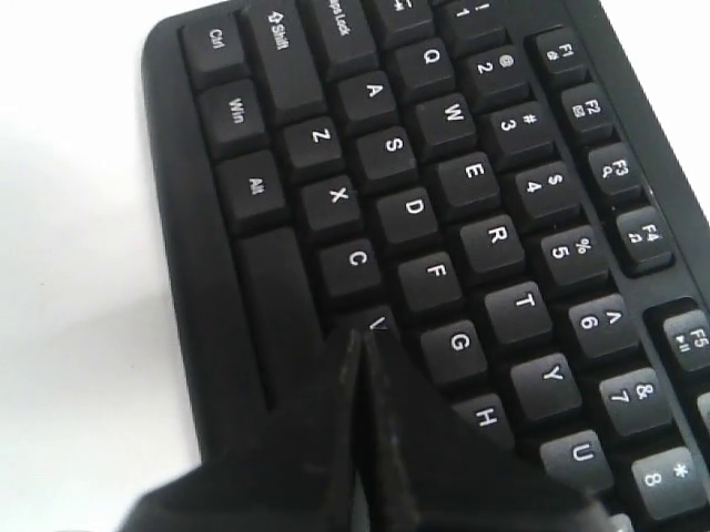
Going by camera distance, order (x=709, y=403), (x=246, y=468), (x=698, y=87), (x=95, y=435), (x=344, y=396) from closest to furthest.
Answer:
(x=246, y=468)
(x=344, y=396)
(x=709, y=403)
(x=95, y=435)
(x=698, y=87)

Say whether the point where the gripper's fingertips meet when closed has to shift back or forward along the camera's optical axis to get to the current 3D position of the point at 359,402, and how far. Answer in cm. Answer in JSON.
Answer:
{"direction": "back", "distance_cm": 2.1}

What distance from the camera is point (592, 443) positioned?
13.3 cm

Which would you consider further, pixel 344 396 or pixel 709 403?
pixel 709 403

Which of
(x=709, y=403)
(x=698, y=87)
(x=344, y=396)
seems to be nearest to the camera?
(x=344, y=396)

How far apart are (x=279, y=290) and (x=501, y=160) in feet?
0.24

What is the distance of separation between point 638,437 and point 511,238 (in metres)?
0.06

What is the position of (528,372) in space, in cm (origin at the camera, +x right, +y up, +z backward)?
(4.4, -3.2, -13.8)

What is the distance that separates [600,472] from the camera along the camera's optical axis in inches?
5.18

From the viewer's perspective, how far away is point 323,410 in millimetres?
80

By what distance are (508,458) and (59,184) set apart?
16.4 centimetres

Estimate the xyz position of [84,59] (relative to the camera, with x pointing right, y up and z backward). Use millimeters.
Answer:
(-92, 63, -188)

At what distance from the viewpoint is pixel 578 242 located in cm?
14.6

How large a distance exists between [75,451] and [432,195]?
4.90 inches

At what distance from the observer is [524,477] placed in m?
0.06

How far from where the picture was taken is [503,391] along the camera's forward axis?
139mm

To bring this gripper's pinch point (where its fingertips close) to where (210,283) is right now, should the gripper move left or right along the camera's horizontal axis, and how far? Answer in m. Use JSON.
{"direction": "left", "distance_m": 0.042}

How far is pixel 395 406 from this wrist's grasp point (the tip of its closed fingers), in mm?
39

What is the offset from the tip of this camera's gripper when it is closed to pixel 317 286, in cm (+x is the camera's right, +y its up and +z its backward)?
(-1.2, 2.2, -2.8)

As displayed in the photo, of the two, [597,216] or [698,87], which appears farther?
[698,87]

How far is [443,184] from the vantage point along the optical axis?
152mm

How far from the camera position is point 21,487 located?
15.5 centimetres

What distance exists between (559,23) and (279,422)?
5.77 inches

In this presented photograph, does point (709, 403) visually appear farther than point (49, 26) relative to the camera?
No

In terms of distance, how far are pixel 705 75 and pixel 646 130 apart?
0.05 metres

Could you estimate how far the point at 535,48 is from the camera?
0.16 meters

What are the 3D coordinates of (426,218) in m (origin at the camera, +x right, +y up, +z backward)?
(0.020, 0.007, -0.150)
